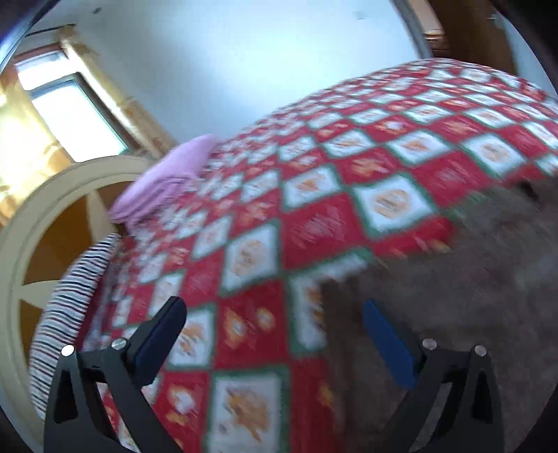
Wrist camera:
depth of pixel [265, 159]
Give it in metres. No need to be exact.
0.53 metres

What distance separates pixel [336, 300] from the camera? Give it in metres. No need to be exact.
0.18 metres

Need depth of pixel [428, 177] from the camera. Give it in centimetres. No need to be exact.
22 centimetres

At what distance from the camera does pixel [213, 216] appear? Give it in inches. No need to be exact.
18 inches

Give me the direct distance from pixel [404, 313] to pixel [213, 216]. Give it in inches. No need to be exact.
16 inches

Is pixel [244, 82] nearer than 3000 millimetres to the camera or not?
yes

